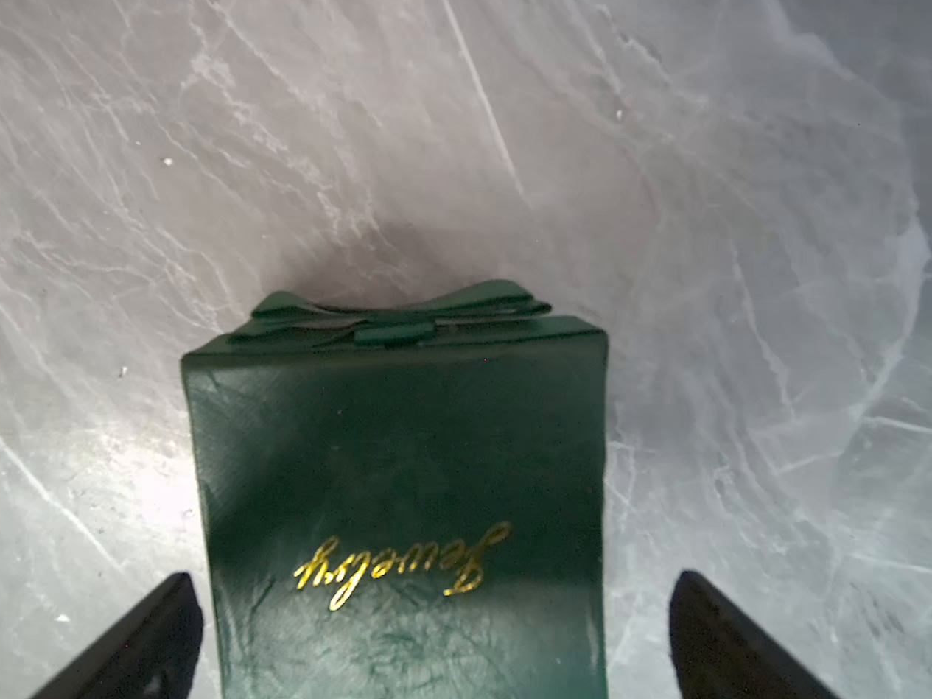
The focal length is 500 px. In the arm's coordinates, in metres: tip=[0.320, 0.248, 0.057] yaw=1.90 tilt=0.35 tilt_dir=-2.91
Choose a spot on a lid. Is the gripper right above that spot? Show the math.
Lid: pixel (401, 499)
Spot straight below the gripper: (436, 594)
Offset right in the picture: about -0.007 m
Offset up in the picture: about 0.018 m
Picture right, in the arm's axes = (cos(yaw), sin(yaw)) = (cos(1.90), sin(1.90)) = (-0.323, 0.946)
Picture up, in the arm's axes = (-sin(yaw), cos(yaw)) = (-0.946, -0.323)
Move = offset right * picture right + offset up * picture up = -0.007 * (-0.323, 0.946) + 0.018 * (-0.946, -0.323) = (-0.015, -0.012) m
New position = tip + move = (0.320, 0.248) + (-0.015, -0.012) = (0.305, 0.236) m
Length of the move = sqrt((-0.015)^2 + (-0.012)^2) = 0.019 m
Lined up (within 0.02 m)? 0.019 < 0.02, so yes
